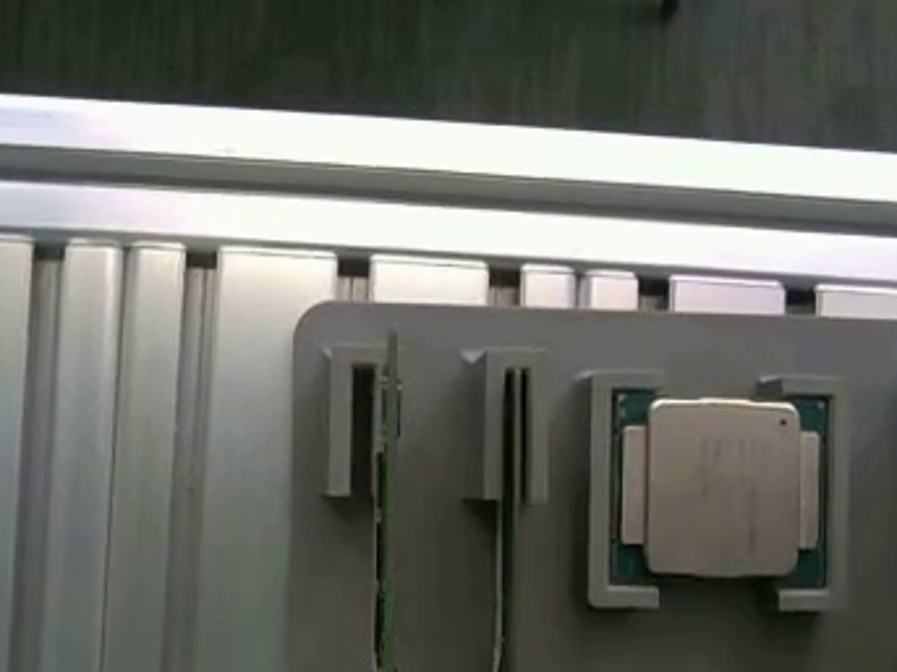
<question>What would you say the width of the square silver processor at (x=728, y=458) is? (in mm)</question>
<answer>38 mm</answer>
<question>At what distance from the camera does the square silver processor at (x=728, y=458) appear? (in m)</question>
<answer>0.250 m</answer>
